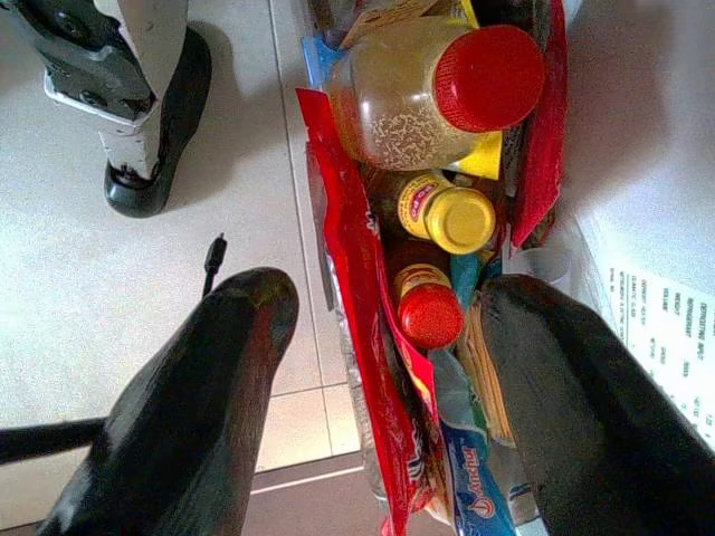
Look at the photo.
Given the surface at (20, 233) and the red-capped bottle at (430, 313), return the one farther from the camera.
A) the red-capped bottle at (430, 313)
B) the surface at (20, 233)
B)
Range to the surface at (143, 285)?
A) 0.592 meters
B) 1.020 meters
A)
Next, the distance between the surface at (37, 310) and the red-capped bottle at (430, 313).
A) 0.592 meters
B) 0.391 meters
A)
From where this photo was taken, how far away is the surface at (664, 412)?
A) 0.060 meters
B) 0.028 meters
A)
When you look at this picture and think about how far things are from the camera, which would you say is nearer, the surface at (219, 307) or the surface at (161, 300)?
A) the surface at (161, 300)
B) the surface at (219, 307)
B)
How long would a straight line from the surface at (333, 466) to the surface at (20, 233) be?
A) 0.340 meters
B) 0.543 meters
B)
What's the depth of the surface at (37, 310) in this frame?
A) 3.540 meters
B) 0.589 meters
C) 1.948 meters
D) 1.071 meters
B)
